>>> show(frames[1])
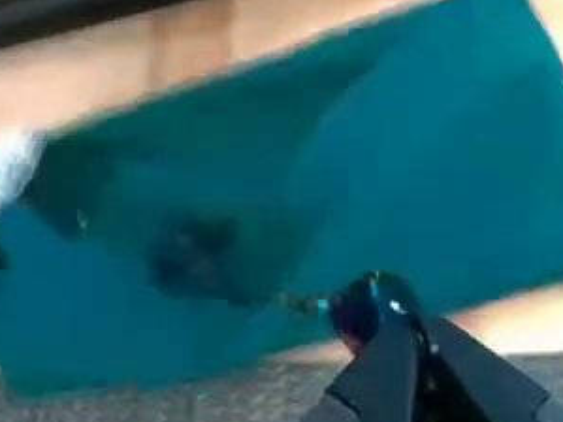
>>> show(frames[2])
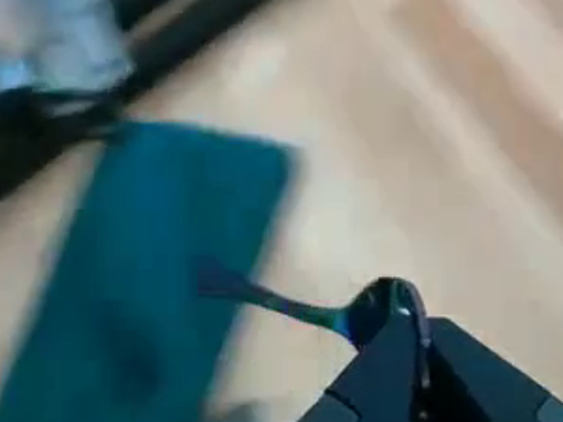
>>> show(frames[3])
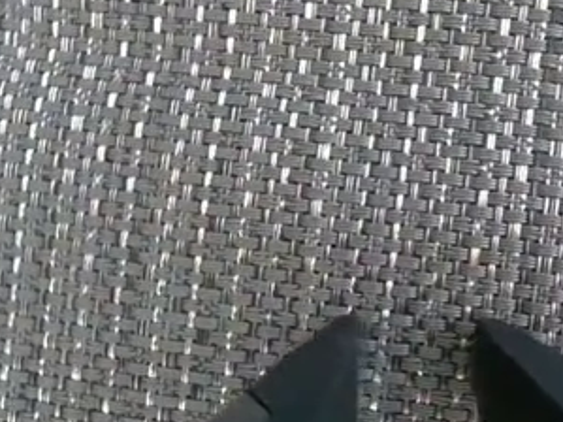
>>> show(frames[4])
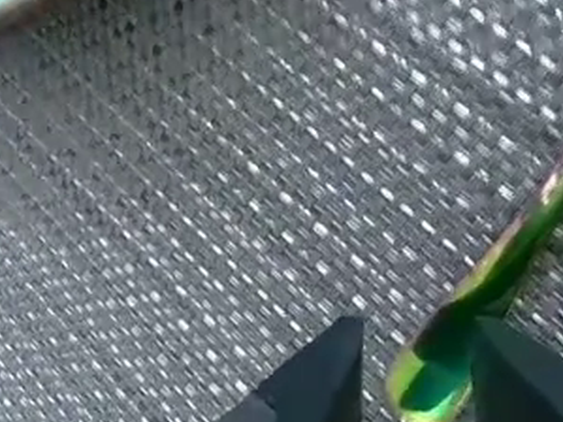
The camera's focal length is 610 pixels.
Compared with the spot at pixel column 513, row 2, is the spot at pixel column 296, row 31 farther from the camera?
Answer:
Yes.
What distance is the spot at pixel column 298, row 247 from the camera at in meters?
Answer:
0.140
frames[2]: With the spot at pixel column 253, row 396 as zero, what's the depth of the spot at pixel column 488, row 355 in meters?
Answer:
-0.200
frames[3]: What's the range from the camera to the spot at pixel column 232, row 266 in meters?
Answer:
0.116
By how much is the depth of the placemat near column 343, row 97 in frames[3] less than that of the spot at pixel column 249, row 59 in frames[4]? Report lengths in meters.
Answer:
0.033
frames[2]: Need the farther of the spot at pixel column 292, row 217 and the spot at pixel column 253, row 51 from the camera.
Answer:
spot at pixel column 253, row 51
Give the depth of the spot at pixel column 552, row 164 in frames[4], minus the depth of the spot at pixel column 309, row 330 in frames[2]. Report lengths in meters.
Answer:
-0.177
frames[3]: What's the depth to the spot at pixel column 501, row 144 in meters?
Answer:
0.106
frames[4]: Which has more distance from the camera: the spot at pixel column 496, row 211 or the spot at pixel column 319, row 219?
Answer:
spot at pixel column 319, row 219
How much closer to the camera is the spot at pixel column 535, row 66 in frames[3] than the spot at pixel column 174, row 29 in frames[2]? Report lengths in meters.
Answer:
0.278
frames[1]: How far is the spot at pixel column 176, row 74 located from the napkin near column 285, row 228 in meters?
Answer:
0.107
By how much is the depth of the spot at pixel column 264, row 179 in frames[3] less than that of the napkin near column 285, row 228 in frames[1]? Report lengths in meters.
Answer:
0.128
